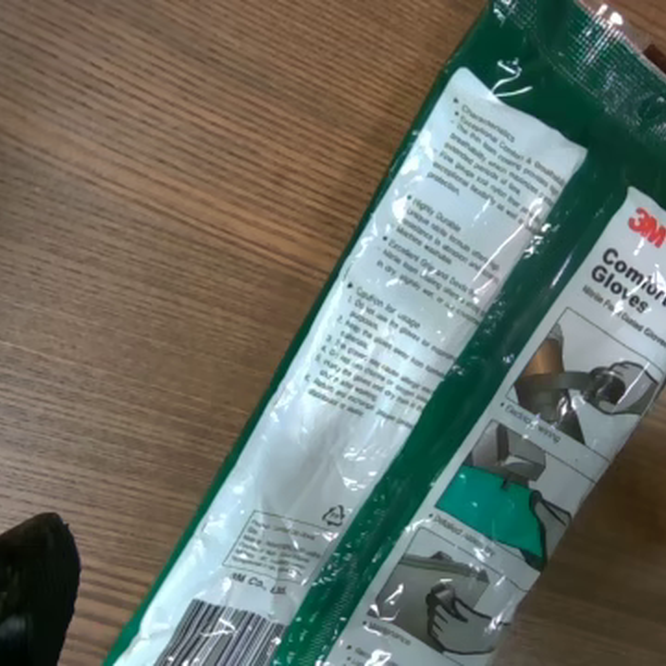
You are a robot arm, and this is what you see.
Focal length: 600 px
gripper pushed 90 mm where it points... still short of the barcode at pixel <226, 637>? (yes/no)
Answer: No
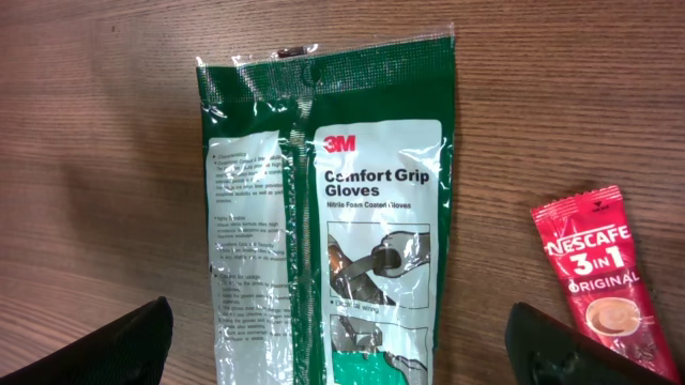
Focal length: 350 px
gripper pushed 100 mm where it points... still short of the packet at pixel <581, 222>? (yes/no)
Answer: No
